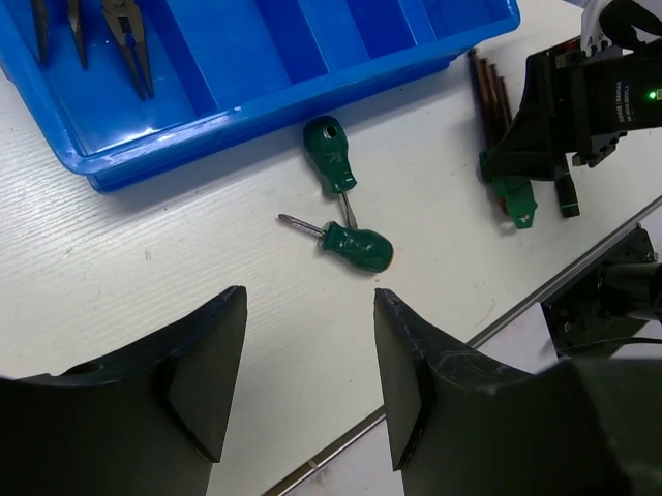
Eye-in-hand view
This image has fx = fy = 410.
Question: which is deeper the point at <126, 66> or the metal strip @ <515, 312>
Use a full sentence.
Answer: Comparing the point at <126, 66> with the metal strip @ <515, 312>, the object at greater depth is the metal strip @ <515, 312>.

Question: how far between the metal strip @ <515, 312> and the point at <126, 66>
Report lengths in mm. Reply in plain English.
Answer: Straight-line distance, the metal strip @ <515, 312> to the point at <126, 66>: 416 millimetres.

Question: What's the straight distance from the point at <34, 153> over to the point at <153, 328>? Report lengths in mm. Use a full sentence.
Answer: The estimated distance from the point at <153, 328> to the point at <34, 153> is 138 millimetres.

